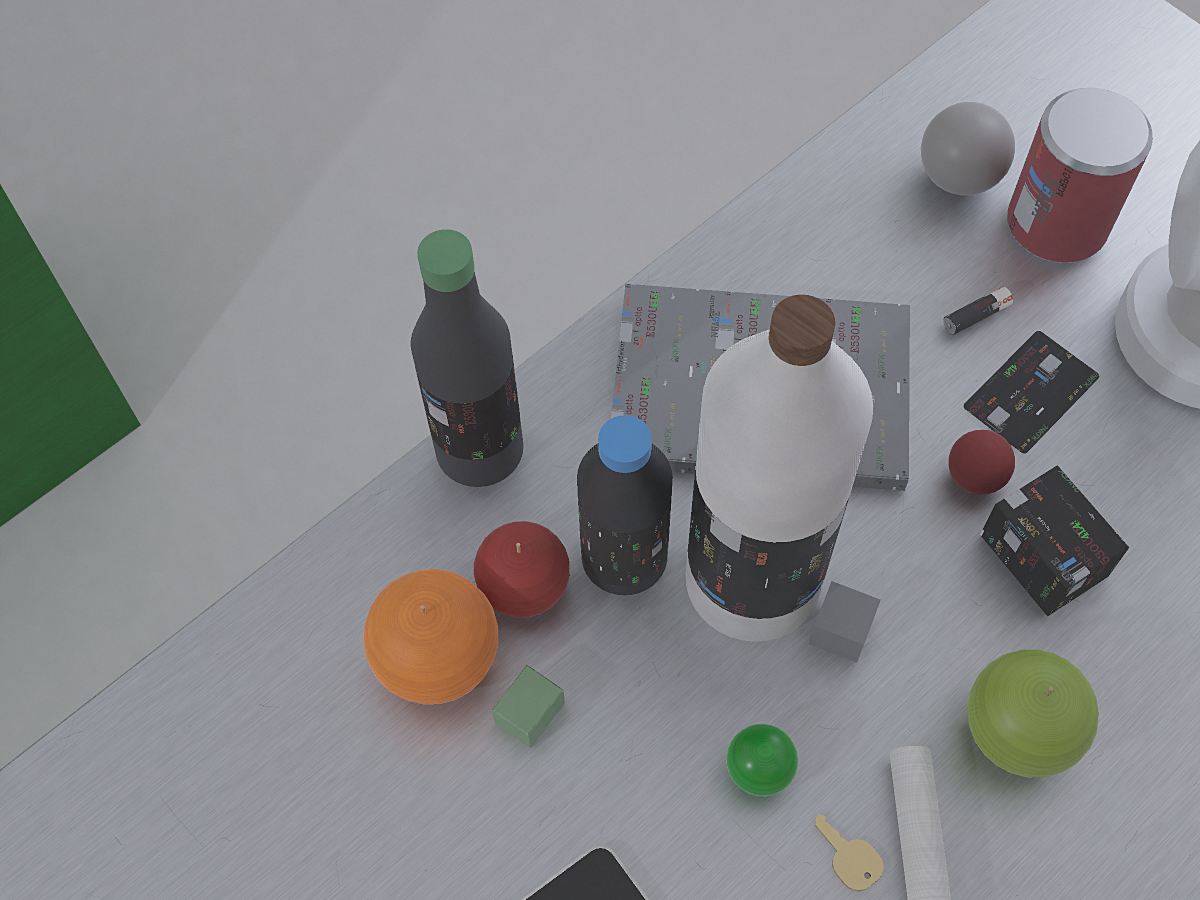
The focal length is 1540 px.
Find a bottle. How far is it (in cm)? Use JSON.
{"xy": [624, 508], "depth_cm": 88.8}
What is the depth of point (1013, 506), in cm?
96.7
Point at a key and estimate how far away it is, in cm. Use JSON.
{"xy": [851, 858], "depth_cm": 91.2}
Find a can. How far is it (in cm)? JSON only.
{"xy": [1078, 174], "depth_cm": 101.9}
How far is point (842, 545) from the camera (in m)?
1.01
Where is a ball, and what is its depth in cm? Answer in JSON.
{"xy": [981, 462], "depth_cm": 99.1}
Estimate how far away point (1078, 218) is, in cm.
105.7
